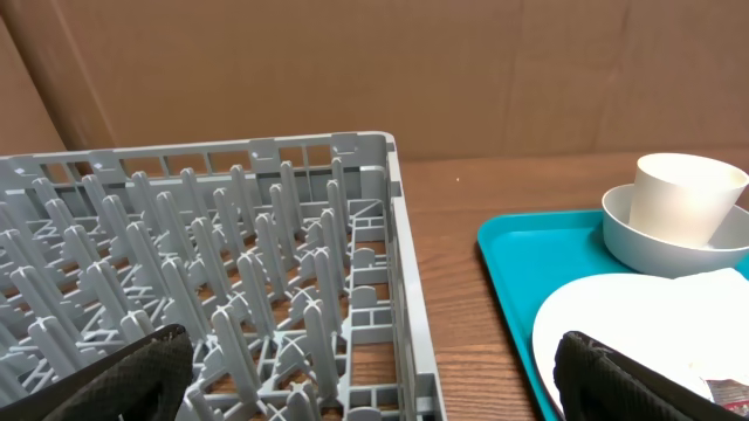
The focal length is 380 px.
A hand reaching in from which edge of the photo is more likely to knock the cup @ 691,186, right or left? Return JSON. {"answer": "right"}
If the cup @ 691,186 slid a bit rightward in the camera's view, would the room between it and the gripper become smaller or larger? Return JSON. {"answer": "larger"}
